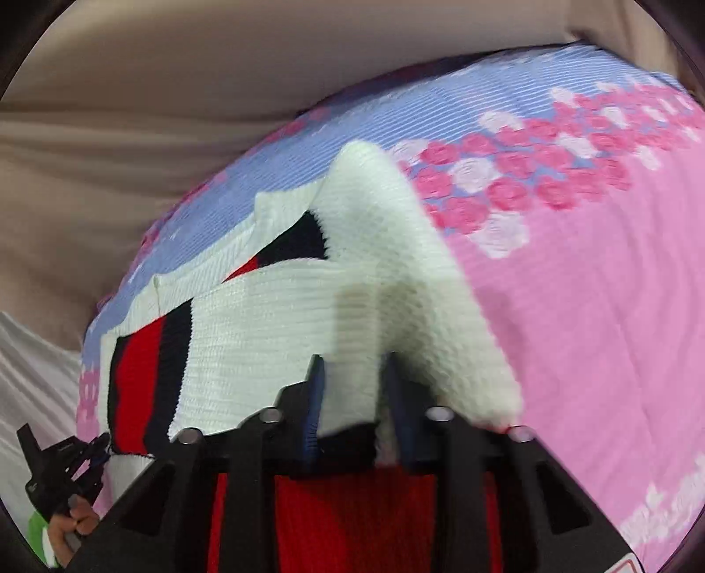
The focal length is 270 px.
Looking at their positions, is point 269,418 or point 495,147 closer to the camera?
point 269,418

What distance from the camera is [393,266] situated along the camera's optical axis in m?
0.13

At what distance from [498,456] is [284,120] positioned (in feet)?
1.58

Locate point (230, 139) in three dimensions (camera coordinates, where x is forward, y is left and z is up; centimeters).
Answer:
(36.1, 20.2, 25.8)

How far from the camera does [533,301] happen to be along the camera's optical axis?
0.12m

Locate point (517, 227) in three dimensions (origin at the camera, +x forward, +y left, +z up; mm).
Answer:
(141, -99, 42)

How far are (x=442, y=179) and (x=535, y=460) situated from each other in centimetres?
18.4

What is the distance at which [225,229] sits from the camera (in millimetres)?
274

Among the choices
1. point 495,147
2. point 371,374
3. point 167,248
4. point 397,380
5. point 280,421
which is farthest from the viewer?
point 167,248

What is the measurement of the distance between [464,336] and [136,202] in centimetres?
60.0

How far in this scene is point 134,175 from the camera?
1.107 ft

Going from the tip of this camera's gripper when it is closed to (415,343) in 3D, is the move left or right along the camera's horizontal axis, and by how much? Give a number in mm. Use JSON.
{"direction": "right", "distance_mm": 24}

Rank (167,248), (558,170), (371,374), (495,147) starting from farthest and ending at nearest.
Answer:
(167,248) → (495,147) → (558,170) → (371,374)

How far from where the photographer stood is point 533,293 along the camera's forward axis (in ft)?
0.40

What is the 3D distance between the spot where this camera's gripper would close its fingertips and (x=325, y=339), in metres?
0.02

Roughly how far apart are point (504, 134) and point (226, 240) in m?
0.29

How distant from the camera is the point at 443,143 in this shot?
19.7 cm

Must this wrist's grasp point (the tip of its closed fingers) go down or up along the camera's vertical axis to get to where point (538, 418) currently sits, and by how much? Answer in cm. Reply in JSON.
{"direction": "down", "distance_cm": 2.0}

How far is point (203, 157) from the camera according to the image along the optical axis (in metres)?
0.37

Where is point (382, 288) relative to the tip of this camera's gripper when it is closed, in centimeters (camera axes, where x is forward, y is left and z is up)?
(0.2, -1.3, 4.1)

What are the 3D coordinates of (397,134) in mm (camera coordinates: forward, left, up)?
(225, -42, 154)

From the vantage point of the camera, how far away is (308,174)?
0.25 meters

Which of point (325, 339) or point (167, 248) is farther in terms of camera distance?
point (167, 248)

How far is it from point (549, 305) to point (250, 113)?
0.44m

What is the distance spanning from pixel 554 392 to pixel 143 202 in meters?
0.65

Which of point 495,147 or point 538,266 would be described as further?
point 495,147

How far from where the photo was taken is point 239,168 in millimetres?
364
